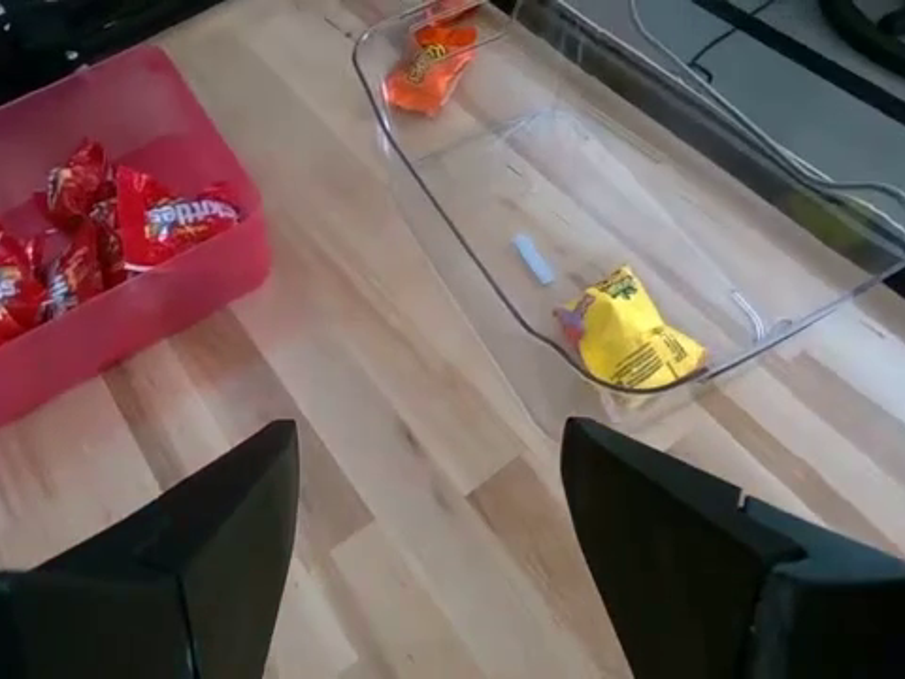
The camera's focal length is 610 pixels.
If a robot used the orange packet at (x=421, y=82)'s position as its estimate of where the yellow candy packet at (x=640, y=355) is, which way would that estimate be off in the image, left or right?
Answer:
left
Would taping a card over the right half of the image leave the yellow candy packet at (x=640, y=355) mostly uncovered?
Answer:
no
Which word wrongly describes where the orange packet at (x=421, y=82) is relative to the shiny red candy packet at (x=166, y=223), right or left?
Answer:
left
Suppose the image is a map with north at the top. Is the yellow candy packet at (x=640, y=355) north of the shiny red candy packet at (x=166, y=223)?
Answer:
no
